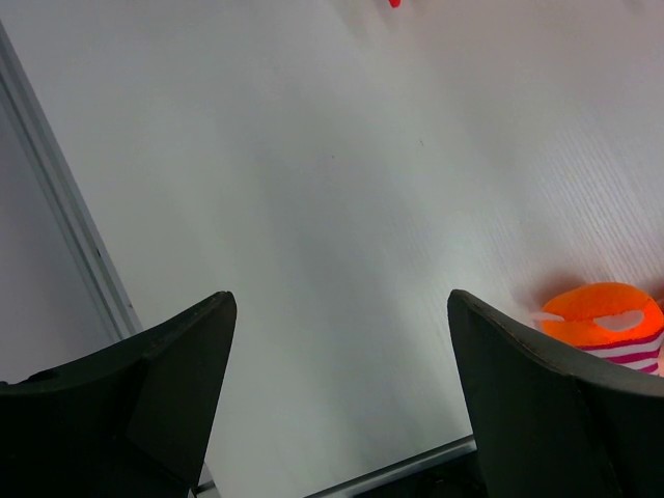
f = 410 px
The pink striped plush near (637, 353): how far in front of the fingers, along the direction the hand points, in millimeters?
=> 49
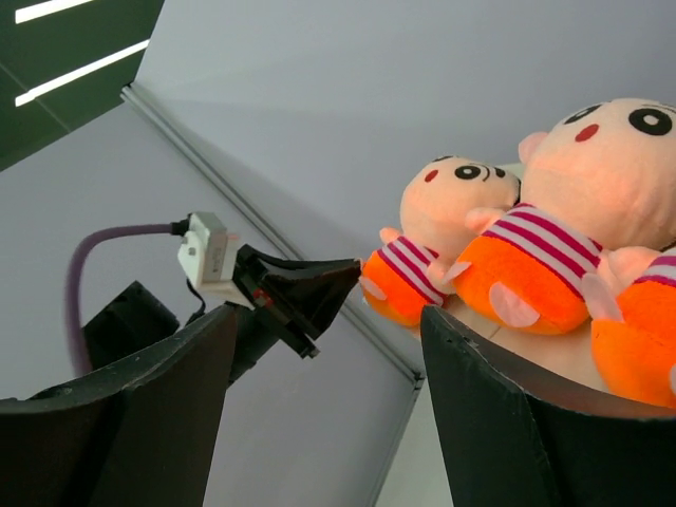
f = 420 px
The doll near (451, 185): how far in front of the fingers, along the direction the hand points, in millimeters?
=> 174
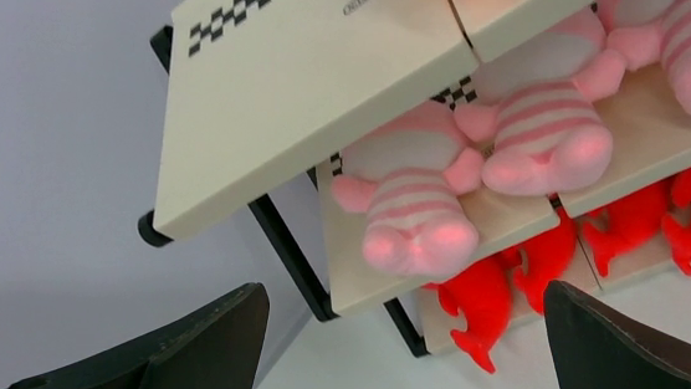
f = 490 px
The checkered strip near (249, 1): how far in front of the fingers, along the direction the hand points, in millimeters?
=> 297
